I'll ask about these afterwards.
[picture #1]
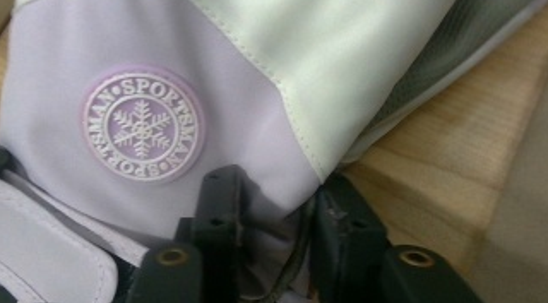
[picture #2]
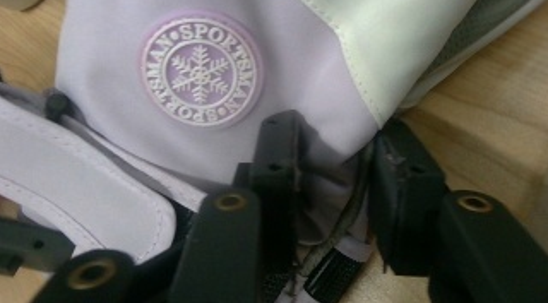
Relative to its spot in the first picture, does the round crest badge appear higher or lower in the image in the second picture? Higher
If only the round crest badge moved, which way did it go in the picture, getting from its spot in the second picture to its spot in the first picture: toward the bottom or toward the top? Toward the bottom
